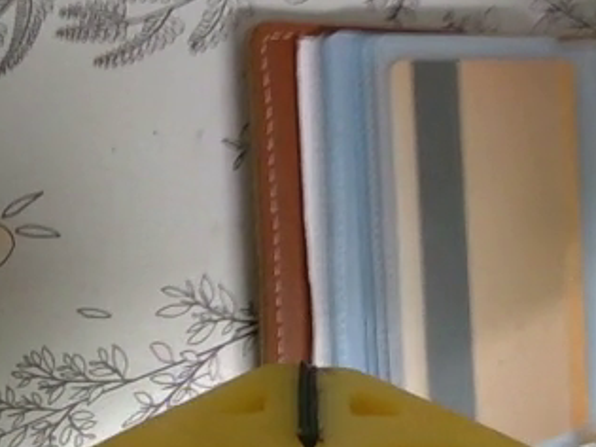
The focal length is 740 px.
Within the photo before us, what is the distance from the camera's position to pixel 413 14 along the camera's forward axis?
0.162m

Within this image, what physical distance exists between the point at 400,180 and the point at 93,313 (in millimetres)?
63

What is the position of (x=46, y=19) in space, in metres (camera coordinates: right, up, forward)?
(-0.042, 0.034, 0.120)

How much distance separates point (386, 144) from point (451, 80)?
0.022 m

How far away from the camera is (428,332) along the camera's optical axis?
0.507 ft

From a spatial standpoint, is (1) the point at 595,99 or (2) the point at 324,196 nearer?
(2) the point at 324,196

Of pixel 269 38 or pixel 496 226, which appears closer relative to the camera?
pixel 269 38

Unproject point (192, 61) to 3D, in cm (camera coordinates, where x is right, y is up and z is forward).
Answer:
(-2.0, 3.0, 13.5)

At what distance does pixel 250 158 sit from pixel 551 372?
0.087 meters

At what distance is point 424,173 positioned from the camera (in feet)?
0.496

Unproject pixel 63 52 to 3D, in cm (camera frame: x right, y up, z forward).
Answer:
(-4.0, 2.9, 12.2)

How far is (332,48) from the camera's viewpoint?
0.139 m

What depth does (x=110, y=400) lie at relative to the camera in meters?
0.131

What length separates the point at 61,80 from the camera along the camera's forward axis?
0.122m

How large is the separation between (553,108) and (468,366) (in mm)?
61

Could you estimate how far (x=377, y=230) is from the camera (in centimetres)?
14.6

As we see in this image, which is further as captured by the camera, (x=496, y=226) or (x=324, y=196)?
(x=496, y=226)

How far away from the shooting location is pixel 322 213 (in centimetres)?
14.0

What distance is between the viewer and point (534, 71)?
0.163m

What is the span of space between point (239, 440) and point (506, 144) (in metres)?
0.108
